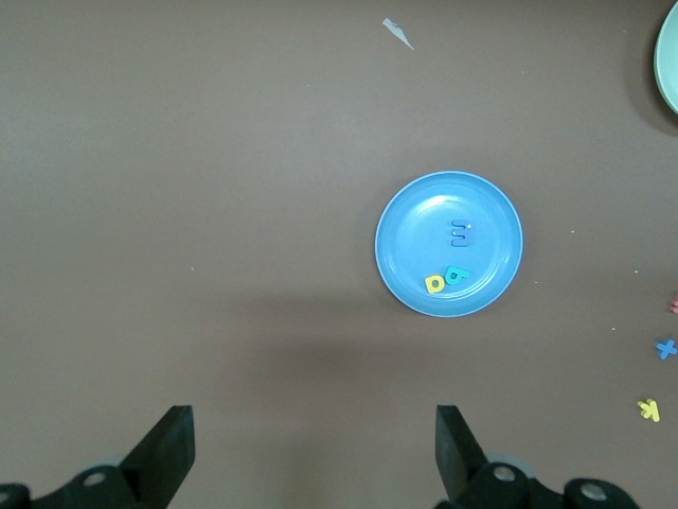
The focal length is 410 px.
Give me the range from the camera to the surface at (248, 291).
roughly 59.1 cm
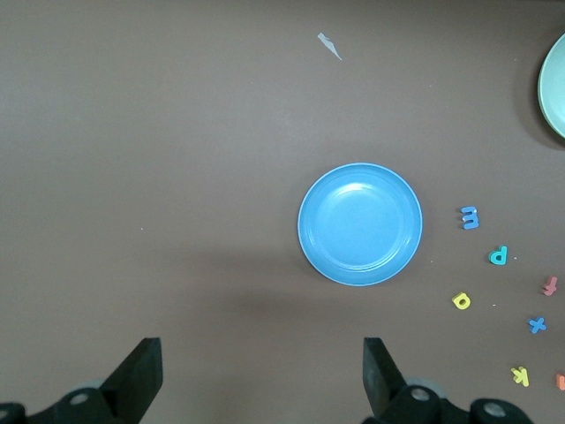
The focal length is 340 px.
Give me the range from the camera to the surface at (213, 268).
roughly 57.8 cm
